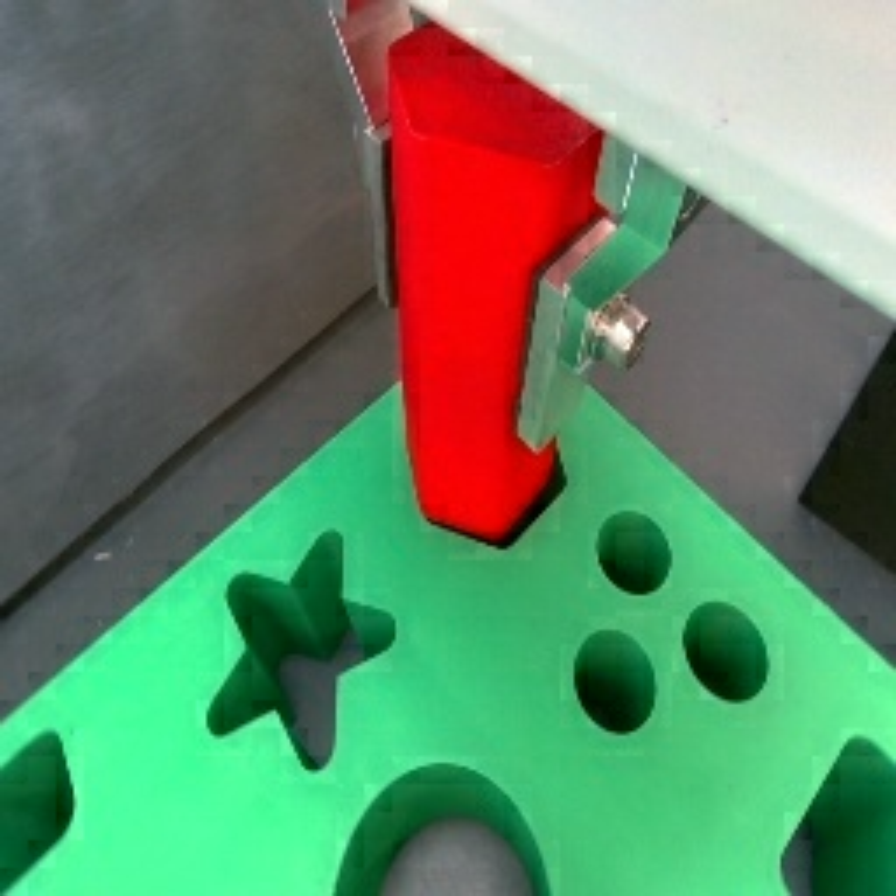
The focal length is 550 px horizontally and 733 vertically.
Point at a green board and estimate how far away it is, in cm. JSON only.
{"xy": [631, 691], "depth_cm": 16.4}
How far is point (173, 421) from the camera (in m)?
0.261
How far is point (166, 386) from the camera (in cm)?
25.9
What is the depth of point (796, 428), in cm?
24.2
